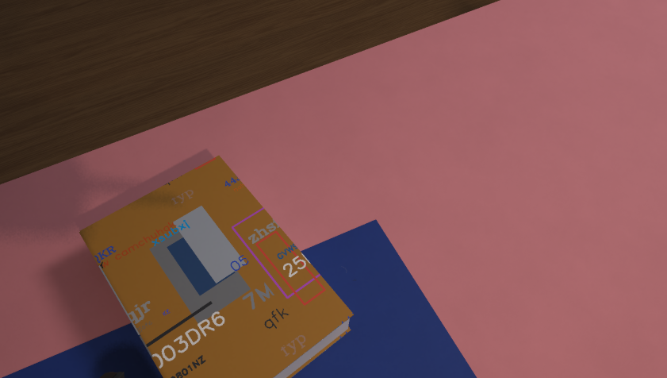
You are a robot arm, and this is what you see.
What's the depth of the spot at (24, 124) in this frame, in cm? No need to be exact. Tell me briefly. 166 cm from the camera.
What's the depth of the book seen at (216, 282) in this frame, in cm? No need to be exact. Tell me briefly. Approximately 35 cm.
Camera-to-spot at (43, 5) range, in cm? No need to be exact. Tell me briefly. I'd estimate 205 cm.
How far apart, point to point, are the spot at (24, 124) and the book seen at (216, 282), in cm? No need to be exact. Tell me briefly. About 166 cm, straight-line.
